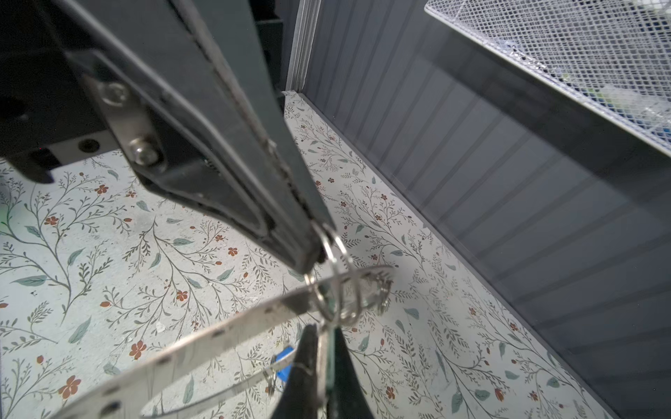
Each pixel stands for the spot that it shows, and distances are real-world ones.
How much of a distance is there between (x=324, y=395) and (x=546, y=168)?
553mm

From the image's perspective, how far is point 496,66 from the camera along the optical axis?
434mm

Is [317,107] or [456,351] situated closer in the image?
[456,351]

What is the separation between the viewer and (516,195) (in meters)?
0.47

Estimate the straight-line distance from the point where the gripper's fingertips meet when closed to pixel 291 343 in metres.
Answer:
0.30

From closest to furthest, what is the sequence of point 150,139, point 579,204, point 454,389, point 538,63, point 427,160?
1. point 150,139
2. point 538,63
3. point 454,389
4. point 579,204
5. point 427,160

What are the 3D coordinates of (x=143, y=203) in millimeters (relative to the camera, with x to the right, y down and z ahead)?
(-324, -1, 426)

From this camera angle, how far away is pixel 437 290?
0.49 m

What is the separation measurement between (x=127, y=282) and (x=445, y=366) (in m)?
0.52

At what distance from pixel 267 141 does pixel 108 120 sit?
55 millimetres

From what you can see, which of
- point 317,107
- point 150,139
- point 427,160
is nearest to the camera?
point 150,139

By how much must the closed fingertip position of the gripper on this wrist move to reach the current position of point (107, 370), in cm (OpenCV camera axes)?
(-25.9, 13.8, 18.9)

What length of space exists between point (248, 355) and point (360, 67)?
685 millimetres

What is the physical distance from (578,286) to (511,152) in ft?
0.86

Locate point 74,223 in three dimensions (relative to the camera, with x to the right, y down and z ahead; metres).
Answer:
(-0.394, 0.029, 0.373)

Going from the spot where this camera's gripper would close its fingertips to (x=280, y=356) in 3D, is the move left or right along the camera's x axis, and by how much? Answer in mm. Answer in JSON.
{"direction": "left", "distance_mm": 60}

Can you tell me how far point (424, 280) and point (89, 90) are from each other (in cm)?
54.1

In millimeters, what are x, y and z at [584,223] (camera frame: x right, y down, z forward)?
(452, 32, 407)

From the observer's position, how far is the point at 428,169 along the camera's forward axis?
596 mm

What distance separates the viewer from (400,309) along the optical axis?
0.44 m

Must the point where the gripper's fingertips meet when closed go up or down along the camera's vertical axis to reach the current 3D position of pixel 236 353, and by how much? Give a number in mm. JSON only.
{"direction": "down", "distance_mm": 146}

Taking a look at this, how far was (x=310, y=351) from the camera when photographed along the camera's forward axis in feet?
0.25

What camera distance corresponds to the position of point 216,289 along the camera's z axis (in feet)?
1.22

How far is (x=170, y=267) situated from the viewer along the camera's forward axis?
0.37 m

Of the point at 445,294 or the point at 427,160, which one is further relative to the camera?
the point at 427,160

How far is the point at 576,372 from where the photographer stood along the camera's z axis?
18.86 inches
